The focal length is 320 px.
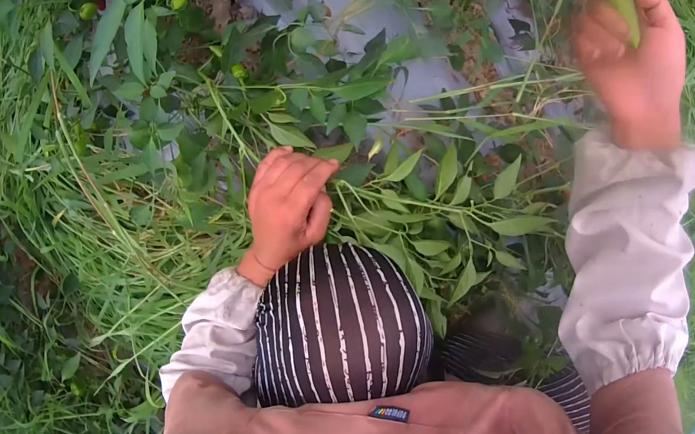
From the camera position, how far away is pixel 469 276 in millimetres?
340

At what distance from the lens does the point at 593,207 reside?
20.6 cm

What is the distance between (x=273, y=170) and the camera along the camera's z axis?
0.32 metres

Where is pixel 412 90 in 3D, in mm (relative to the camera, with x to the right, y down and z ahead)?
(98, -201, 473)

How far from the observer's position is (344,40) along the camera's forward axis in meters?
0.44

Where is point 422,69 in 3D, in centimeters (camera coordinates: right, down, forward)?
(11.1, -23.3, 45.7)

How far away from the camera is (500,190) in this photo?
393 millimetres

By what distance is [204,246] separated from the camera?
0.48m

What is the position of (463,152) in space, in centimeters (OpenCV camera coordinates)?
(17.6, -10.0, 46.1)

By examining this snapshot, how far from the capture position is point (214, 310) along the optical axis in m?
0.32

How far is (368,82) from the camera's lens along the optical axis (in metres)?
0.30

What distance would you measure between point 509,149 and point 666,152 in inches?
11.92

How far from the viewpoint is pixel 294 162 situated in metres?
0.32
